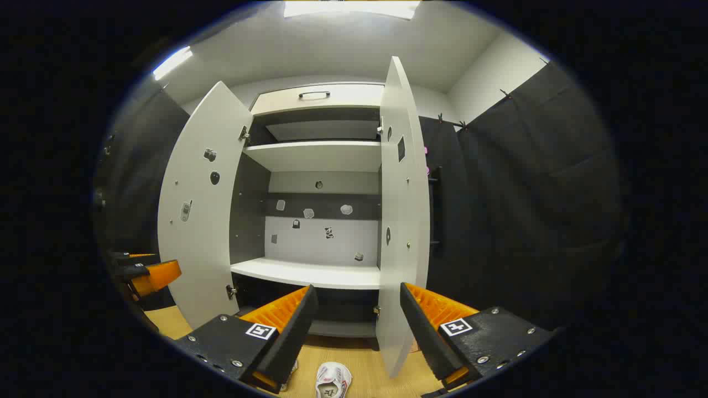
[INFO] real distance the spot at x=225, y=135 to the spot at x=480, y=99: 2030mm
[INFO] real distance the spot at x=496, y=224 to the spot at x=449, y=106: 1797mm
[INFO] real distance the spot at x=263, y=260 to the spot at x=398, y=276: 605mm
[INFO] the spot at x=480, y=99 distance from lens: 1115mm
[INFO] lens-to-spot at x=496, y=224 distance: 699mm
